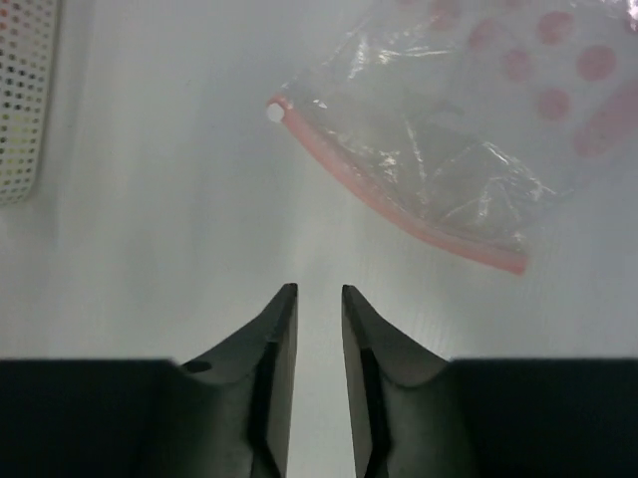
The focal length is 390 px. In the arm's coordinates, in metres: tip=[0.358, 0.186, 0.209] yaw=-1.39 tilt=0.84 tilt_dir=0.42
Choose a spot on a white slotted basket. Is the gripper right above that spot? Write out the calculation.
White slotted basket: at (27, 20)
Spot straight below the gripper: (381, 252)
Gap right in the image: about -0.342 m
Gap up in the image: about 0.228 m
Image right, in the arm's axes = (cos(yaw), sin(yaw)) = (cos(-1.39), sin(-1.39)) = (0.180, -0.984)
Image up, in the arm's axes = (-sin(yaw), cos(yaw)) = (0.984, 0.180)
Move = gap right * image right + gap up * image up = -0.342 * (0.180, -0.984) + 0.228 * (0.984, 0.180) = (0.163, 0.378) m
Goal = tip + move = (0.358, 0.186) + (0.163, 0.378) = (0.521, 0.564) m
Length of the move = sqrt(0.163^2 + 0.378^2) = 0.412 m
Lined up (within 0.02 m)? 0.412 >= 0.02, so no
